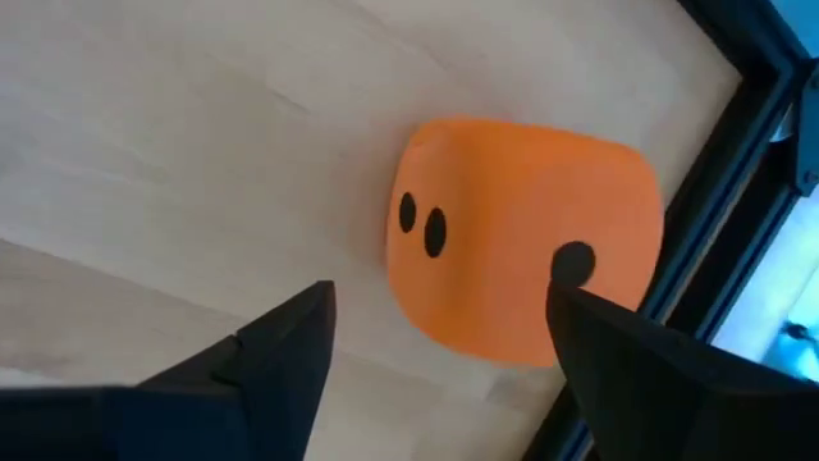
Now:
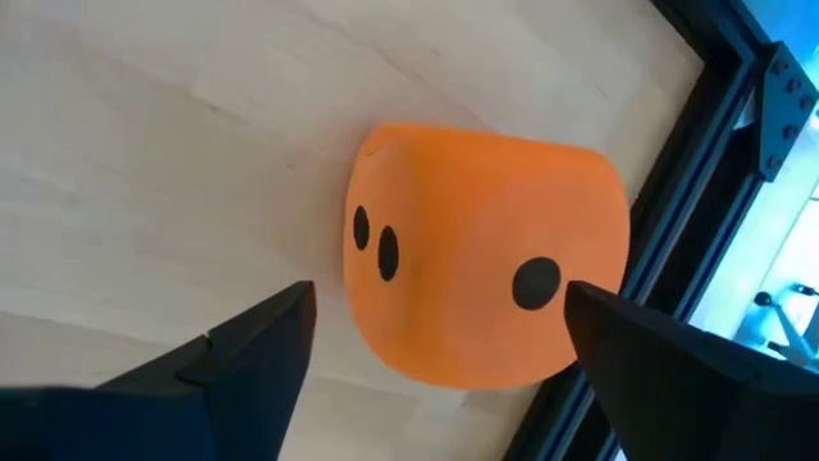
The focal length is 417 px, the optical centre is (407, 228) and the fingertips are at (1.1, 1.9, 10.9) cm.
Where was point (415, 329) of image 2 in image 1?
[459, 303]
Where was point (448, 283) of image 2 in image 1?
[492, 260]
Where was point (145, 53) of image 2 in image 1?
[227, 46]
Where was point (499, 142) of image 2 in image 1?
[544, 134]
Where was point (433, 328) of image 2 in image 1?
[475, 302]
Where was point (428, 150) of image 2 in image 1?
[477, 139]
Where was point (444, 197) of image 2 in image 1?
[492, 181]
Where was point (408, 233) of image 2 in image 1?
[456, 214]
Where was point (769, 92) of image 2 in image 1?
[807, 107]
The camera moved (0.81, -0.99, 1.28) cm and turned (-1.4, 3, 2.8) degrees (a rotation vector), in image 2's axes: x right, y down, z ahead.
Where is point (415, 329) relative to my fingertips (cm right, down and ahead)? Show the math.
Same point in image 1: (459, 303)
Lens distortion: small
Without the rotation = (459, 303) rotated by (1.4, -3, -2.8) degrees = (440, 290)
Parallax in y = 290 − 329 = -39 px
Pixels from centre = 290 − 228 = 62 px
Depth = (focal length × move down − pixels from centre × move ahead) ÷ parallax = (417 × (-0.99) − 62 × 1.28) ÷ (-39) = (-412.83 − 79.36) ÷ (-39) = -492.19 ÷ (-39) = 12.6 cm
Right of the camera = (x − centre x) × depth ÷ focal length = (415 − 407) × 12.6 ÷ 417 = 0.2 cm
Down from the camera = (y − centre y) × depth ÷ focal length = (329 − 228) × 12.6 ÷ 417 = 3.1 cm
From the fingertips = (right, down, depth) − fingertips = (0.2, 3.1, 12.6) − (1.1, 1.9, 10.9) = (-0.9, 1.2, 1.7) cm
Between the fingers? maybe
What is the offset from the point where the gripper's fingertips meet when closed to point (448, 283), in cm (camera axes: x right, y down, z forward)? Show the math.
Same point in image 1: (492, 260)
Lens distortion: small
Without the rotation = (492, 260) rotated by (1.4, -3, -2.8) degrees = (471, 246)
Parallax in y = 246 − 283 = -37 px
Pixels from centre = 246 − 228 = 18 px
Depth = (focal length × move down − pixels from centre × move ahead) ÷ parallax = (417 × (-0.99) − 18 × 1.28) ÷ (-37) = (-412.83 − 23.04) ÷ (-37) = -435.87 ÷ (-37) = 11.8 cm
Right of the camera = (x − centre x) × depth ÷ focal length = (448 − 407) × 11.8 ÷ 417 = 1.2 cm
Down from the camera = (y − centre y) × depth ÷ focal length = (283 − 228) × 11.8 ÷ 417 = 1.6 cm
From the fingertips = (right, down, depth) − fingertips = (1.2, 1.6, 11.8) − (1.1, 1.9, 10.9) = (0.1, -0.3, 0.9) cm
Between the fingers? maybe
